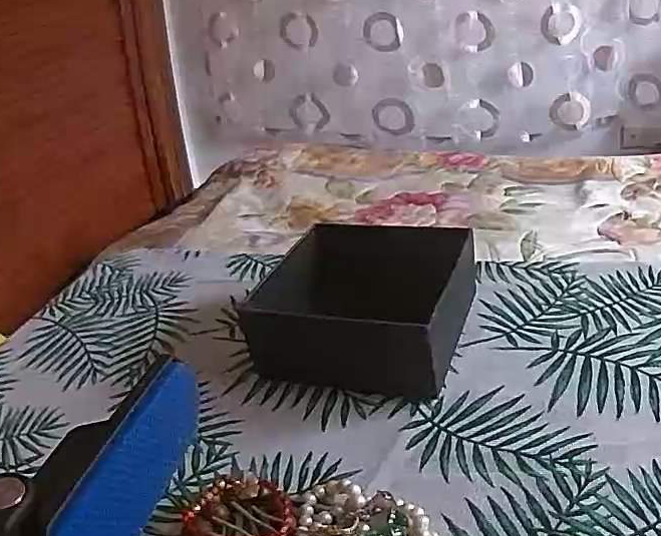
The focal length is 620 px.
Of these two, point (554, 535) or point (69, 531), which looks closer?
point (69, 531)

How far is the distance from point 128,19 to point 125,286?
40.41 inches

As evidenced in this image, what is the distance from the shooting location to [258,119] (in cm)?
240.7

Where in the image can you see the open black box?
[361,306]

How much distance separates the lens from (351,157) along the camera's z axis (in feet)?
5.257

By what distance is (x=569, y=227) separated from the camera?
44.55 inches

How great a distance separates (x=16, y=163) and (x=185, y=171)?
153.2cm

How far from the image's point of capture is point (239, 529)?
0.284m

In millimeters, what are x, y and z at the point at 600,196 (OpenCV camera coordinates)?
(575, -147, 1231)

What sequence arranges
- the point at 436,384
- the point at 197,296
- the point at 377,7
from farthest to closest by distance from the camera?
the point at 377,7, the point at 197,296, the point at 436,384

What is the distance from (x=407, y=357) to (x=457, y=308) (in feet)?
0.227

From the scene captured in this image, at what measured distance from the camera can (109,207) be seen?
1.371 meters

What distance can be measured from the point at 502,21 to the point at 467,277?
1804 millimetres

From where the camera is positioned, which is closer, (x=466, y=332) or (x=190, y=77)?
(x=466, y=332)

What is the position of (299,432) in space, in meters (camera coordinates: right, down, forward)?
(-0.021, 0.099, 0.366)

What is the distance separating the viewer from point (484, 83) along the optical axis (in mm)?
2069

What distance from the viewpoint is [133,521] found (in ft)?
0.303

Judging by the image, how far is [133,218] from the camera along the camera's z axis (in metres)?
1.463
